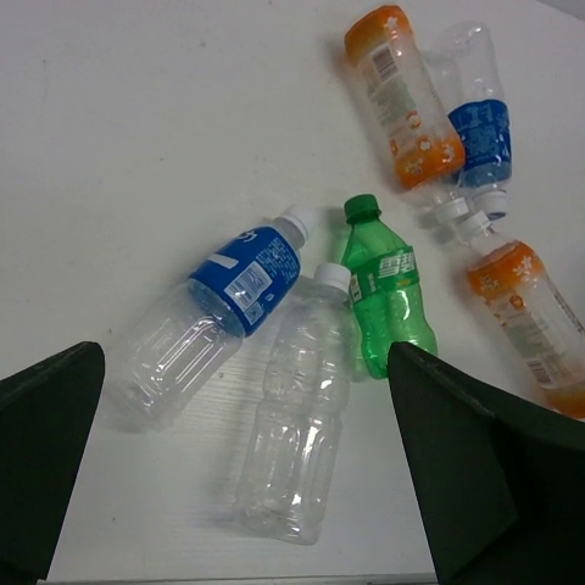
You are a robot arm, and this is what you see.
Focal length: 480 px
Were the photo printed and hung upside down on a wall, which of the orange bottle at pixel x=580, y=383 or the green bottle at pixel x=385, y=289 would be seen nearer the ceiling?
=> the orange bottle
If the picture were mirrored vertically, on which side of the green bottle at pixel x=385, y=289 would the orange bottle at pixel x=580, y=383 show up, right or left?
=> right
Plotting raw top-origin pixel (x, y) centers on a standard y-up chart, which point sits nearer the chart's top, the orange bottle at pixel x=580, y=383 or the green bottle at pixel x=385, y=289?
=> the orange bottle
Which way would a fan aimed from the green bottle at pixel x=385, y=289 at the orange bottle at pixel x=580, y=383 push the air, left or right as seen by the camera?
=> right
